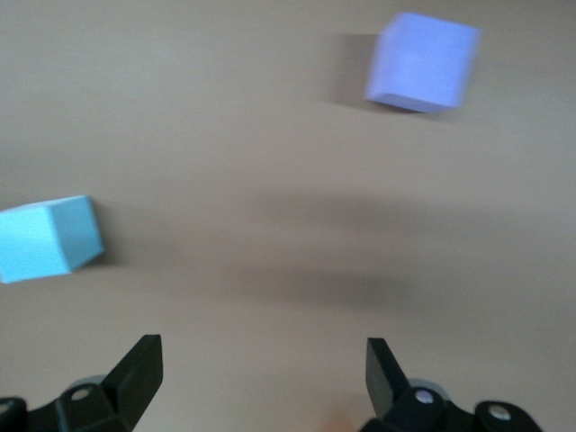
With the gripper as reference, the blue block at (49, 238) sits to the left.
In the end effector frame, the vertical misalignment between the approach axis and the blue block at (49, 238) is 3 centimetres up.
The fingertips would draw even with the blue block at (49, 238) after a forward move of 14 centimetres.
